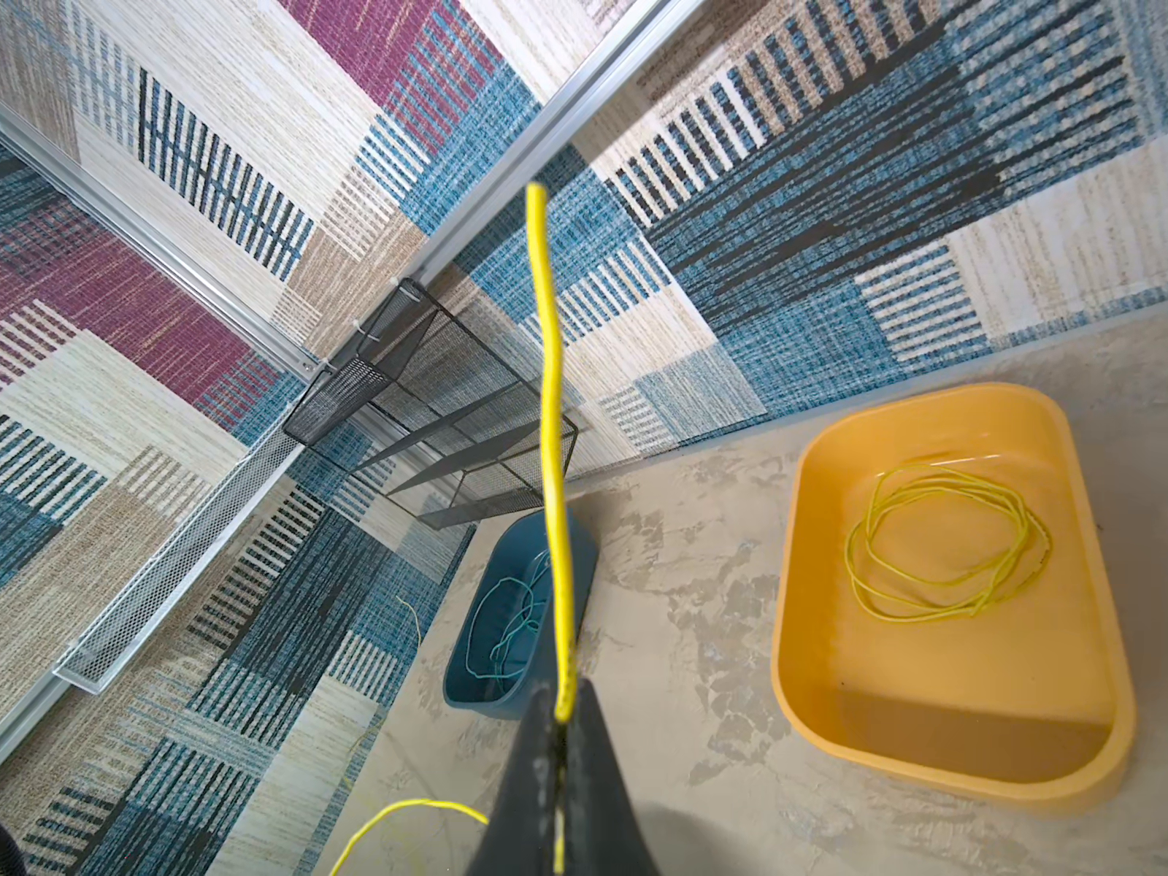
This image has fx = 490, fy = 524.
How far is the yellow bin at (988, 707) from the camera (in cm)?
30.2
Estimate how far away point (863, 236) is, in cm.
43.0
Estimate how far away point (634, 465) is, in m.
0.73
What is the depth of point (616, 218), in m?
0.50
